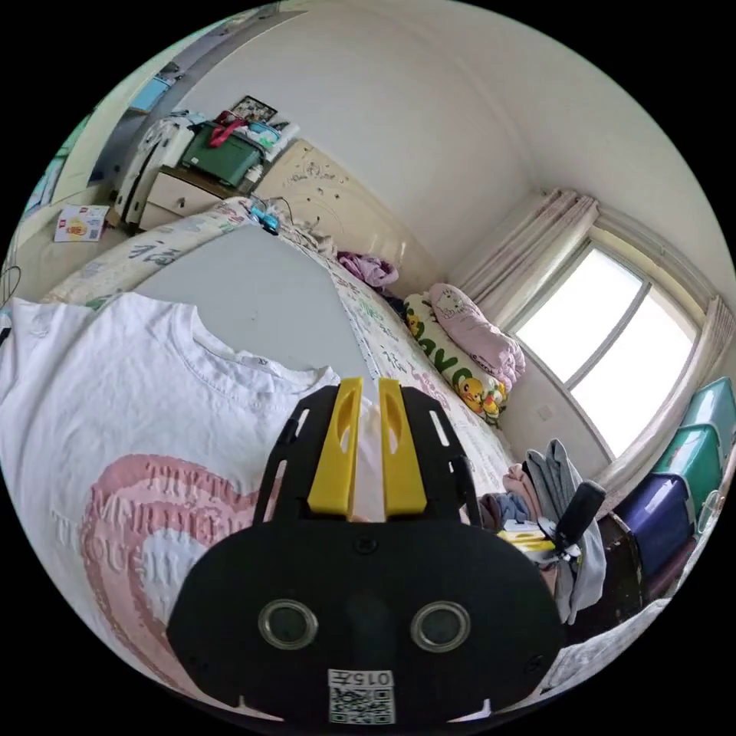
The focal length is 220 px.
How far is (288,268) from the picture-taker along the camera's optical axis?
2.175 feet

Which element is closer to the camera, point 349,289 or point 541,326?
point 349,289

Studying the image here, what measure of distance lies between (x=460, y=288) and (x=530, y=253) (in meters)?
0.866

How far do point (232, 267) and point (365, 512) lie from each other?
547 millimetres

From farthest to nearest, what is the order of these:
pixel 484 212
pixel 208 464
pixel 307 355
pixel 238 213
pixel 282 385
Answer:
pixel 484 212 > pixel 238 213 > pixel 307 355 > pixel 282 385 > pixel 208 464

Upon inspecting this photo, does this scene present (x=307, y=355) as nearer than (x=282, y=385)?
No

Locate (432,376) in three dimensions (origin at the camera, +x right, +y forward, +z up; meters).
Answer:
(0.288, 1.023, -0.011)

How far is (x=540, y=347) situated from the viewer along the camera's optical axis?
5.622ft

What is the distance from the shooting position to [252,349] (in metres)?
0.286

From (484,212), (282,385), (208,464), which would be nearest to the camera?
(208,464)

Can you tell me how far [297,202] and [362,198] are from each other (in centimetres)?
56.9

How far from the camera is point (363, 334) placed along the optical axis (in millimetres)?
708

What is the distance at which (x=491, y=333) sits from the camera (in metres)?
1.175

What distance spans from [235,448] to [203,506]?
0.218 feet

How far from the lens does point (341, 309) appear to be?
0.752 m

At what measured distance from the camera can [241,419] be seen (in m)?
0.203

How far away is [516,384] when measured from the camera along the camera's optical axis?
159.9 centimetres

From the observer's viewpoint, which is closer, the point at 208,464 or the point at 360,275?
the point at 208,464

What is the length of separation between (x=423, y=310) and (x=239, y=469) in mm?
1656

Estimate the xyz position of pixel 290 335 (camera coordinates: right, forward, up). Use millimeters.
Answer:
(-155, 389, 74)

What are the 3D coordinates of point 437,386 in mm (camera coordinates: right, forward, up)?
(298, 967, -53)

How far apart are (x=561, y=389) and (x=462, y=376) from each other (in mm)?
1010

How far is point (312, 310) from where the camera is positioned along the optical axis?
54.9 cm
